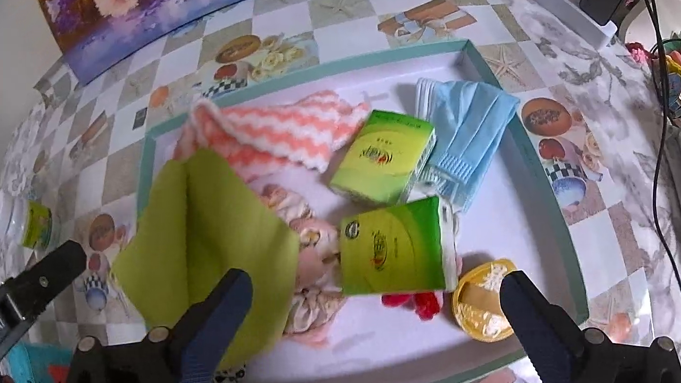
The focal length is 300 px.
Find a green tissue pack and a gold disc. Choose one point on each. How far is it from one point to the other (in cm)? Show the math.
Green tissue pack: at (397, 245), depth ~ 15.1 cm
Gold disc: at (485, 303), depth ~ 16.3 cm
Gap across the image ~ 6.9 cm
Depth gap = 16.3 - 15.1 = 1.2 cm
Straight-line distance = sqrt(gap across the image**2 + depth gap**2) = sqrt(6.9**2 + 1.2**2) = 7.0 cm
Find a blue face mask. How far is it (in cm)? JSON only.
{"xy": [465, 128], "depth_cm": 19.2}
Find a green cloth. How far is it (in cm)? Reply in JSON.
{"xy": [208, 230], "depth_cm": 15.1}
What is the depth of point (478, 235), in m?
0.196
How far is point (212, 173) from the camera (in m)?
0.154
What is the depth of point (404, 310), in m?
0.181
